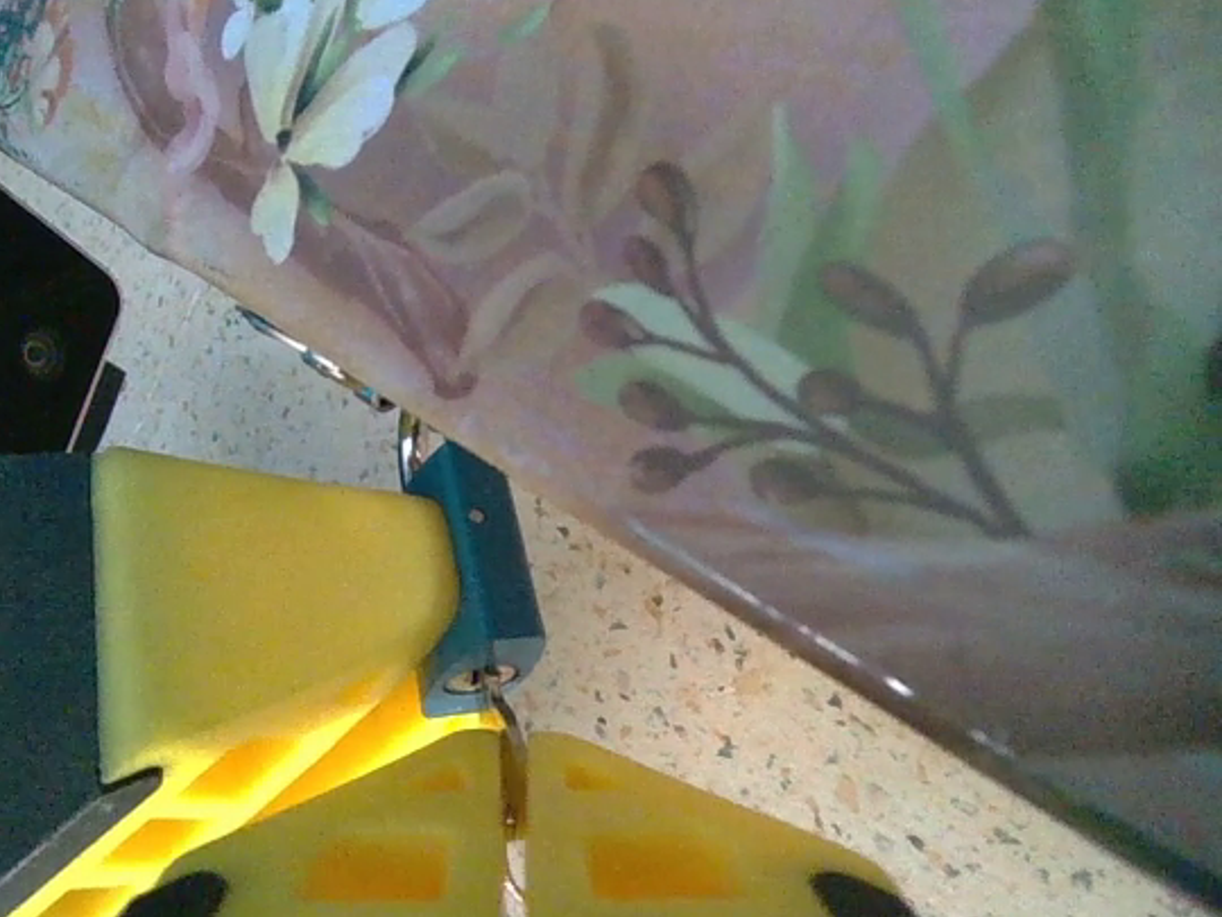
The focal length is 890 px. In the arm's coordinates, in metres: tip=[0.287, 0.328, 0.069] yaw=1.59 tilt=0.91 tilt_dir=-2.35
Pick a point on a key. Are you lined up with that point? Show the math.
Key: pixel (510, 770)
Spot straight below the gripper: (768, 711)
Error right in the image ~ 0.007 m (measured parallel to the ground, though from here the point appears left of the landing spot)
Error up in the image ~ 0.003 m
Image right, in the arm's axes = (cos(yaw), sin(yaw)) = (cos(1.59), sin(1.59)) = (-0.019, 1.000)
Image up, in the arm's axes = (-sin(yaw), cos(yaw)) = (-1.000, -0.019)
Move = error right * image right + error up * image up = 0.007 * (-0.019, 1.000) + 0.003 * (-1.000, -0.019) = (-0.003, 0.007) m
New position = tip + move = (0.287, 0.328) + (-0.003, 0.007) = (0.284, 0.335) m
Length of the move = sqrt((-0.003)**2 + 0.007**2) = 0.008 m
Lined up (within 0.02 m)? 0.008 < 0.02, so yes
